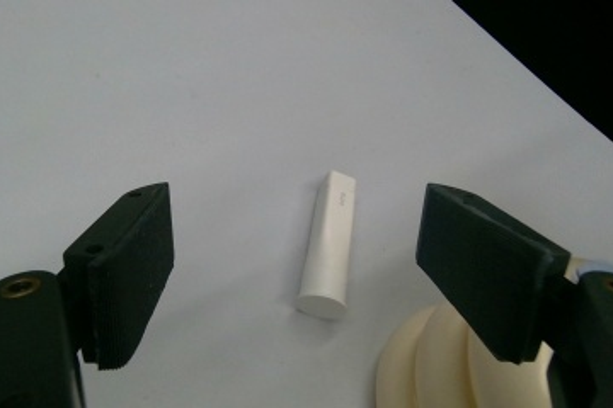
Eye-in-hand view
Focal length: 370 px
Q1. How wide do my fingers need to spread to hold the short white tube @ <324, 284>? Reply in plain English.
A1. To grasp the short white tube @ <324, 284>, the gripper must open about 2.4 centimetres.

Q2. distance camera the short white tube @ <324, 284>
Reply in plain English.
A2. The short white tube @ <324, 284> has a depth from the camera of 18.7 centimetres.

